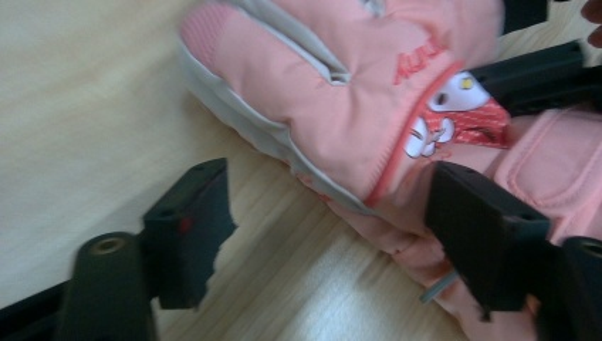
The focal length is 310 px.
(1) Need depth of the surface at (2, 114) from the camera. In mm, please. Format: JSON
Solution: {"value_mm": 115}
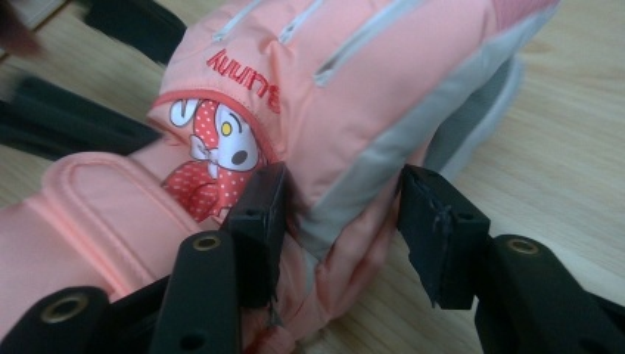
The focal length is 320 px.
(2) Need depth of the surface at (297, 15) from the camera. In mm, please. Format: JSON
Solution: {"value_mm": 88}
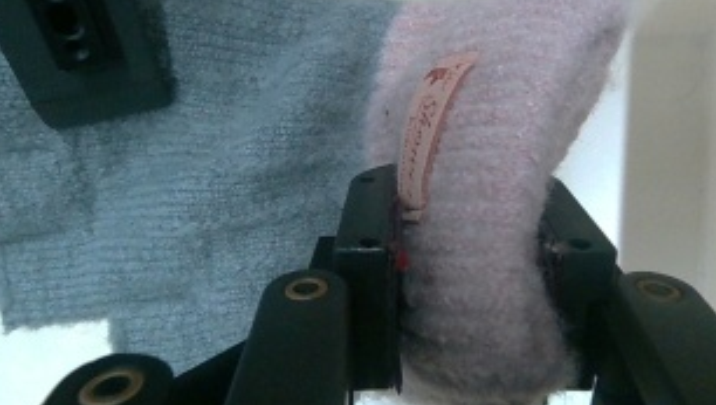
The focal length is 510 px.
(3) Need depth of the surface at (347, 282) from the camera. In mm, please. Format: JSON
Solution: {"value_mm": 76}
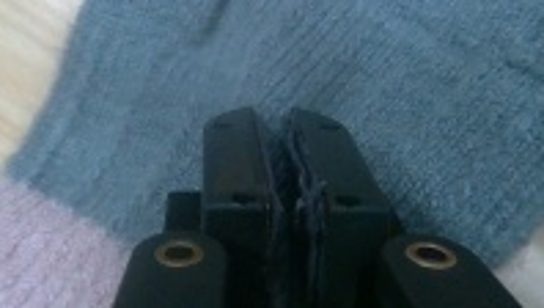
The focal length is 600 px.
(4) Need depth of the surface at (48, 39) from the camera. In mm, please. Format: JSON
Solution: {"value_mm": 150}
